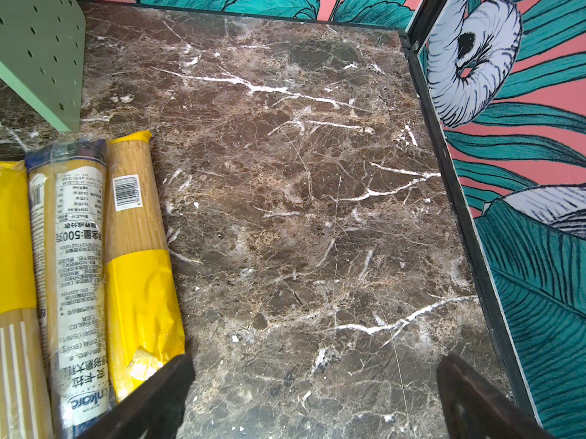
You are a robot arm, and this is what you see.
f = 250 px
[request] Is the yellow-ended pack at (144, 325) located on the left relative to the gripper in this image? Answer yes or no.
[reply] Yes.
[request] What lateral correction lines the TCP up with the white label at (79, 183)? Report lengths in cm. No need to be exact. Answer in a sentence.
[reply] With respect to the gripper tips, the lateral displacement of the white label at (79, 183) is 23 cm left.
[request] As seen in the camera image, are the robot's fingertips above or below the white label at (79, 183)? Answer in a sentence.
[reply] In the camera image, the robot's fingertips are below the white label at (79, 183).
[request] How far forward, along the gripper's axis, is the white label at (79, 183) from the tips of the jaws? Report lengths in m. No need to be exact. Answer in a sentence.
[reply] In the gripper's forward direction, the gap from the tips to the white label at (79, 183) measures 0.17 m.
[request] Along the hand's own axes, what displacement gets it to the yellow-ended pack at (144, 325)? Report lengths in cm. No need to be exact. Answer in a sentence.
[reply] In the gripper's frame, the offset from the fingertips to the yellow-ended pack at (144, 325) is 15 cm left, 9 cm down and 11 cm forward.
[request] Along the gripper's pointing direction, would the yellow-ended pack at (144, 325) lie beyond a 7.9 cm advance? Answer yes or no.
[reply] Yes.
